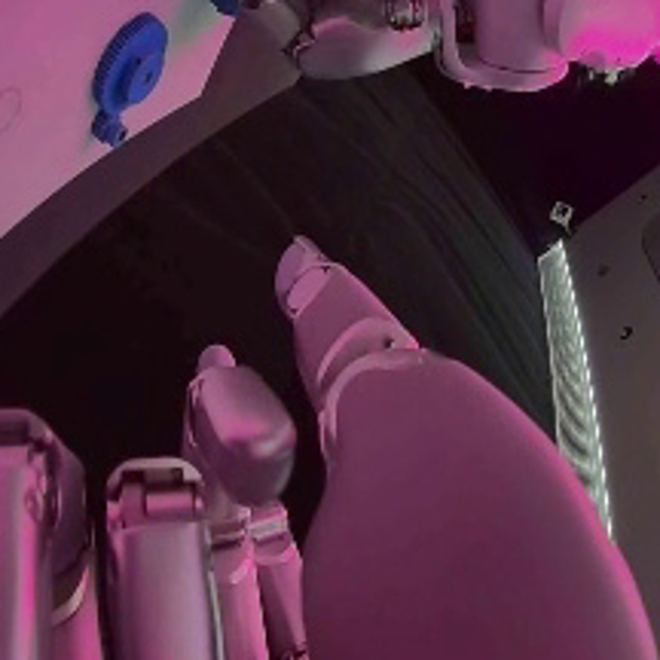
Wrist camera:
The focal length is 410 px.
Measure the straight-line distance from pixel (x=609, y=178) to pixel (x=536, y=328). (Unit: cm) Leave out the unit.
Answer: 127.5
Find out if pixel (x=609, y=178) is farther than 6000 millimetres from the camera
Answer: No.
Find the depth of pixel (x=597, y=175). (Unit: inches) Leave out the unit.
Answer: 101.5
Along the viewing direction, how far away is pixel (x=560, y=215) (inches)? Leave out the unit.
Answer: 108.7
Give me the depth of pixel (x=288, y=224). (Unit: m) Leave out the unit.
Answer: 1.021
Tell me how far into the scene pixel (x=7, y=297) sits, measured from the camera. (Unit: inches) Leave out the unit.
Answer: 11.2
